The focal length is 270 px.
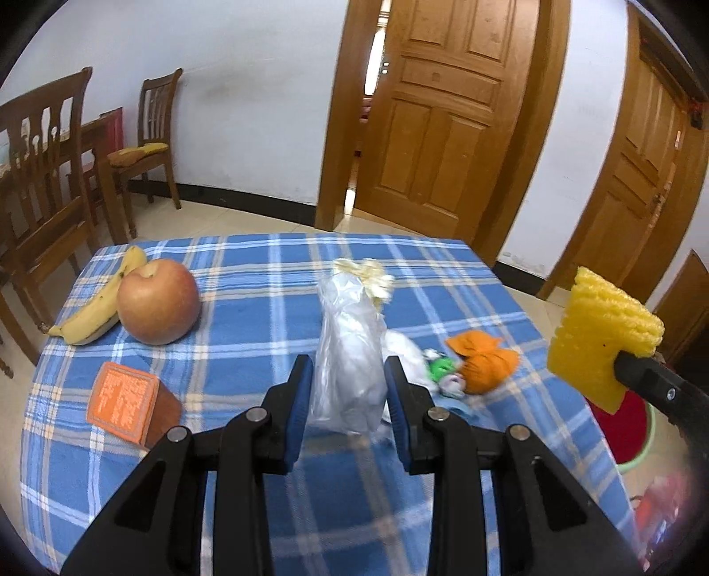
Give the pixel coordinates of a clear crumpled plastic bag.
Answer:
(350, 350)

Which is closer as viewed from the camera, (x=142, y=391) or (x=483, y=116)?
(x=142, y=391)

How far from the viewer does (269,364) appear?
0.198m

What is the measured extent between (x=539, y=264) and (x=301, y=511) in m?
1.551

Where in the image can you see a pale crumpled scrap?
(368, 277)

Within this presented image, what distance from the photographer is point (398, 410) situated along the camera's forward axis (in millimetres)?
86

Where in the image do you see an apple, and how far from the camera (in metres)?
[157,306], 0.159 metres

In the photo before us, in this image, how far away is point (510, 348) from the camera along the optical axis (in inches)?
9.88

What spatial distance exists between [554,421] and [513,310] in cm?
15.5

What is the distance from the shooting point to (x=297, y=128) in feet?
3.734

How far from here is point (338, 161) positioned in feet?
3.944

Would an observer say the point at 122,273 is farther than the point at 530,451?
Yes

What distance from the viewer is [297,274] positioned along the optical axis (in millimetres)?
284

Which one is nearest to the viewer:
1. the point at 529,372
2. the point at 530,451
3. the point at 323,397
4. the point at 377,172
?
the point at 530,451

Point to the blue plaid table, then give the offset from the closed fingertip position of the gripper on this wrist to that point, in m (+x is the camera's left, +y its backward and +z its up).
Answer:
(248, 310), offset (0.093, -0.104, 0.019)

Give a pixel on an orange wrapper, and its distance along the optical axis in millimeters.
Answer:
(485, 361), 200 millimeters

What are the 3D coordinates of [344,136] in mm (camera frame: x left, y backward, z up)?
(31, -1129, 736)

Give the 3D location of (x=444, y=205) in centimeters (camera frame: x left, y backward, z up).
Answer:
(-53.2, -145.0, 50.2)

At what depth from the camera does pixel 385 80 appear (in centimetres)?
115.9

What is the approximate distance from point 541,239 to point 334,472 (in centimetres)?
145.3

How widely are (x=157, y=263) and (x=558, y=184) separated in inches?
57.08

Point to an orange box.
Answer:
(124, 408)

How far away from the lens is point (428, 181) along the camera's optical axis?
1.418m
